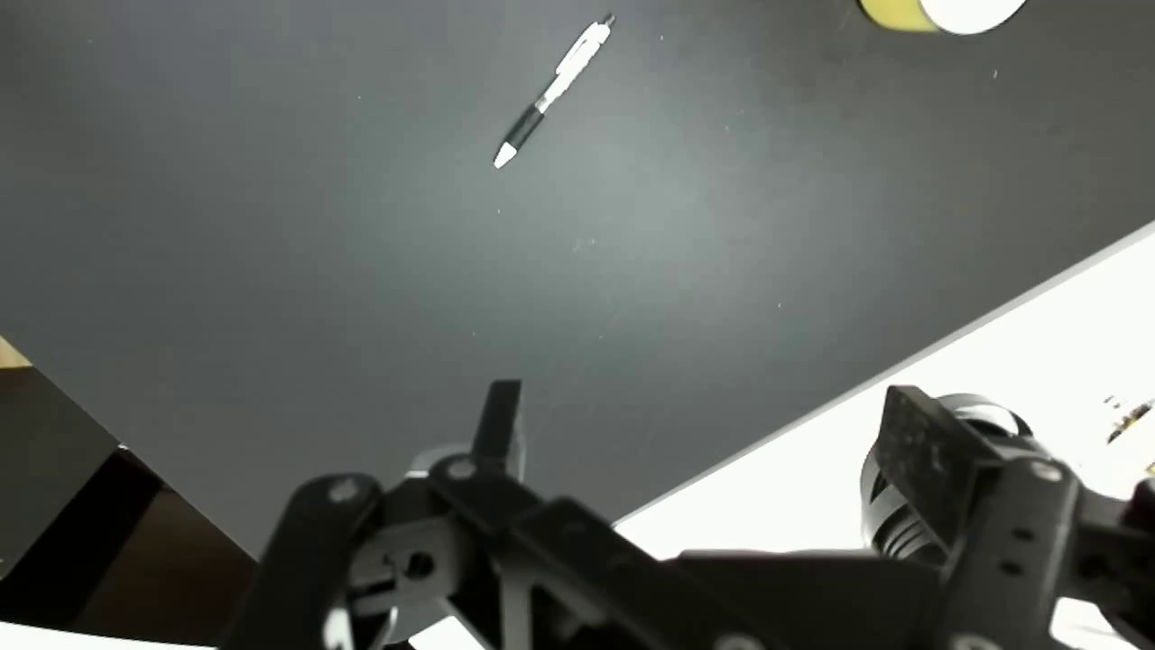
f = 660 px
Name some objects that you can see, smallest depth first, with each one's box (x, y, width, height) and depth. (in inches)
1. white and black pen: [494, 14, 121, 155], 19.6 in
2. black cylindrical object: [860, 394, 185, 172], 27.5 in

